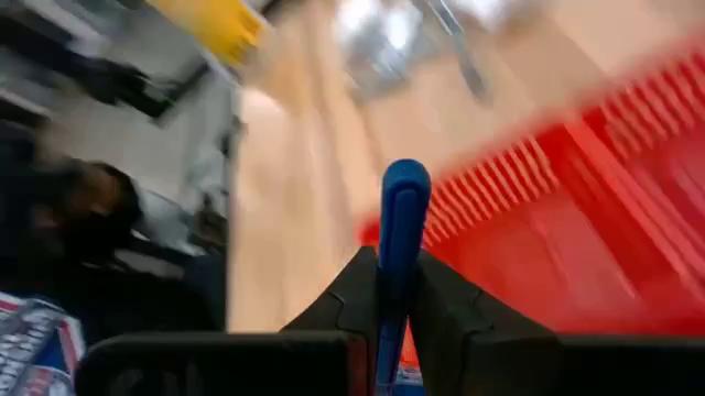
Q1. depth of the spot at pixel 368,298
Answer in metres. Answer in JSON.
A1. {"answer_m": 0.071}

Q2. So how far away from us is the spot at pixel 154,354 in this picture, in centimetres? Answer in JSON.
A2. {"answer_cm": 3.5}

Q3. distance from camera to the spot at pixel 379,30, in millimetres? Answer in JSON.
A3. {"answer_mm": 426}

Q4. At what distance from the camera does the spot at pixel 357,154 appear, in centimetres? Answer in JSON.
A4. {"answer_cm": 37.7}

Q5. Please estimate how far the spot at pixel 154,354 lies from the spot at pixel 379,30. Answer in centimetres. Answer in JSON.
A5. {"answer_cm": 45.1}

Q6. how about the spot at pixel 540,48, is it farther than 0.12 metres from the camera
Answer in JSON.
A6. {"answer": true}

